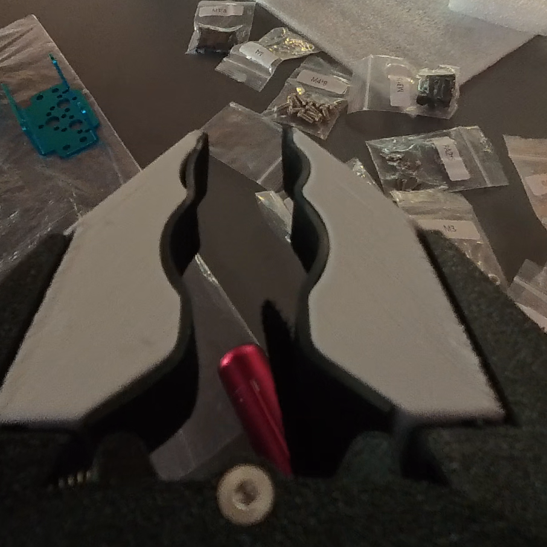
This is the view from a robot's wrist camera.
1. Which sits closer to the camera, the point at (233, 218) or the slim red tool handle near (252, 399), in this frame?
The slim red tool handle near (252, 399).
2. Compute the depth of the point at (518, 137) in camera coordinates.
9.3 inches.
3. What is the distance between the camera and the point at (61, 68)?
11.3 inches.
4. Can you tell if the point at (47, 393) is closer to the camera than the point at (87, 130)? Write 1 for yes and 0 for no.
1
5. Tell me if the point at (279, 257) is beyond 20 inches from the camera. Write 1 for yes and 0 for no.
0
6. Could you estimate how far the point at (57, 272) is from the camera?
3.3 inches.
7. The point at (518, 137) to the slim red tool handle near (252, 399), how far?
7.0 inches.
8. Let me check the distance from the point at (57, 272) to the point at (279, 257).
5.9 inches.
